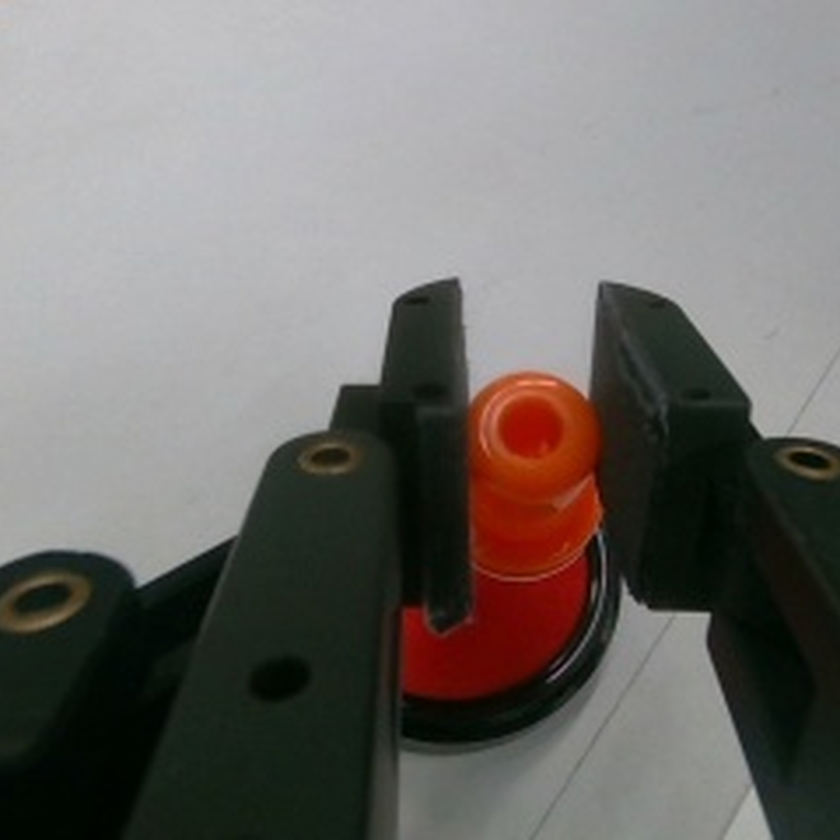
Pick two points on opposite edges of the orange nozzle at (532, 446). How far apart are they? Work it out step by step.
Actual size: about 2.9 cm
Endpoints: (530, 372), (538, 575)
Size in the image = sqrt((538 - 530)^2 + (575 - 372)^2) = 203 px
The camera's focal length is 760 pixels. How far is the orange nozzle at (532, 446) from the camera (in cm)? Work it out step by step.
Depth = focal length * actual size / size in the image = 760 * 2.9 / 203 = 10.9 cm
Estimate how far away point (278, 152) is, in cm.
23.2
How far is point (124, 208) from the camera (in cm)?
20.9
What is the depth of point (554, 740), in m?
0.142
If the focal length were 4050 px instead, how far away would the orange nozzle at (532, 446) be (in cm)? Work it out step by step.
Depth = focal length * actual size / size in the image = 4050 * 2.9 / 203 = 57.9 cm
